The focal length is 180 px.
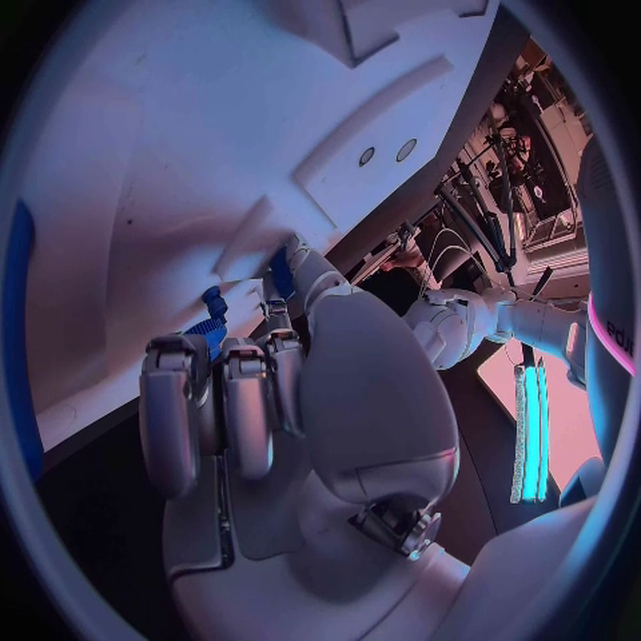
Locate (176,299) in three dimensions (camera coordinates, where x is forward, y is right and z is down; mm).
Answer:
(91, -85, -10)

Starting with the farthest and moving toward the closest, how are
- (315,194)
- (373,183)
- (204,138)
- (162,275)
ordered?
(373,183), (315,194), (162,275), (204,138)

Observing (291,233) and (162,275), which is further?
(291,233)

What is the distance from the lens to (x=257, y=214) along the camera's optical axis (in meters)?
0.085

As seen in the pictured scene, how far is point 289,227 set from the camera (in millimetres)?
112

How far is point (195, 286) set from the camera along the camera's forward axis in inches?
3.82

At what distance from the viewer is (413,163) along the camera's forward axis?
0.139 meters

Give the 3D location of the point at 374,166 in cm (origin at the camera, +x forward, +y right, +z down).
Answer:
(10.5, 4.2, -8.7)

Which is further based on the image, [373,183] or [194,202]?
[373,183]

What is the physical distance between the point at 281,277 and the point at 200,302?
6.2cm

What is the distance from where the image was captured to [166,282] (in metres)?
0.073

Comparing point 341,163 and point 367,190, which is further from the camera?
point 367,190

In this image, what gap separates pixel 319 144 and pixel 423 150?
13.1 centimetres

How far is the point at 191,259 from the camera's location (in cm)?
7.8

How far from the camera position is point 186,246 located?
0.069 metres

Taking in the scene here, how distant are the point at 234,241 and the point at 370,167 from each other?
0.098 meters

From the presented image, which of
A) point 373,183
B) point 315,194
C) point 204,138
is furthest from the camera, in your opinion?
point 373,183

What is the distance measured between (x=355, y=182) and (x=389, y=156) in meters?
0.031

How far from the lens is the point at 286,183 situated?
0.274 feet

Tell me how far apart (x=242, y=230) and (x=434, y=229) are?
4.691ft

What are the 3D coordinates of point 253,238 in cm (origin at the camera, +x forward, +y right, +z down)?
(9.3, -3.5, -3.6)

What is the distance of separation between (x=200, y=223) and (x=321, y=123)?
6.4 cm

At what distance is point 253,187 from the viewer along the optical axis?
7.1cm
